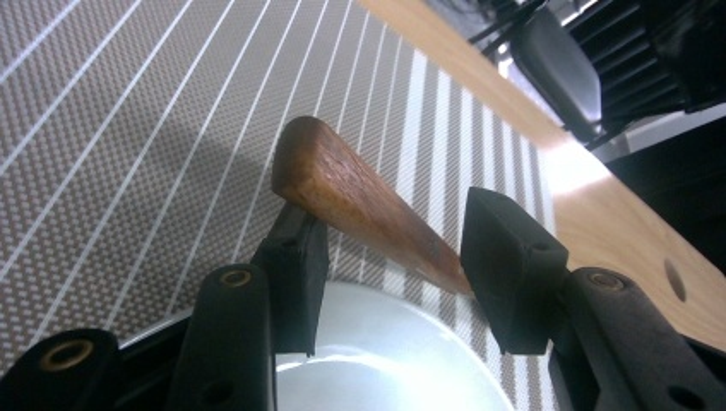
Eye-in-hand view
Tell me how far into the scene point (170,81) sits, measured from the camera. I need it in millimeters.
I'd say 133 mm.
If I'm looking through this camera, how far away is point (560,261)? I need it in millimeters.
72 mm from the camera.
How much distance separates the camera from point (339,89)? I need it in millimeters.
That's 185 mm.
